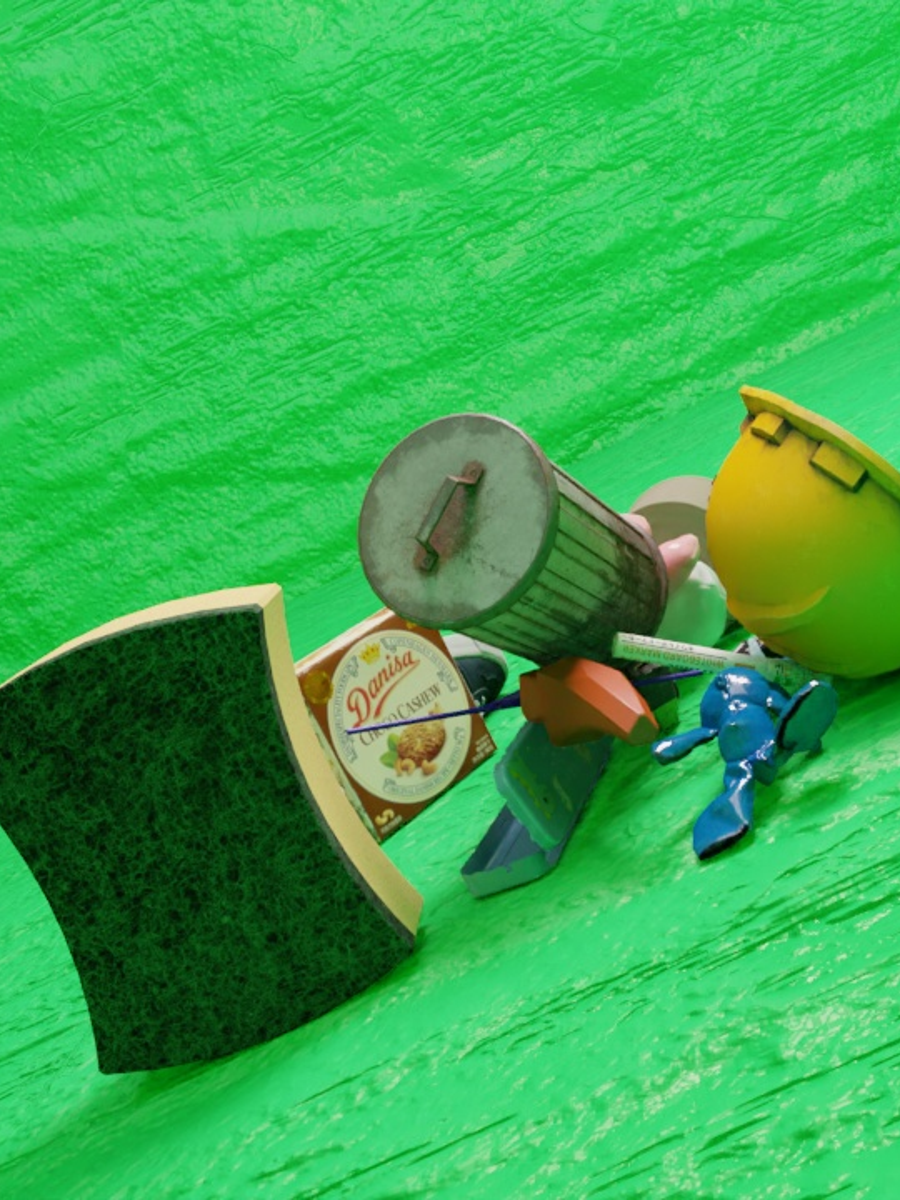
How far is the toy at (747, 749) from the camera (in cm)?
89.5
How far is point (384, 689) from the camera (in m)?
1.17
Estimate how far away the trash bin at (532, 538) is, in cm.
96.7
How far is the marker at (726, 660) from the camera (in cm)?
98.6
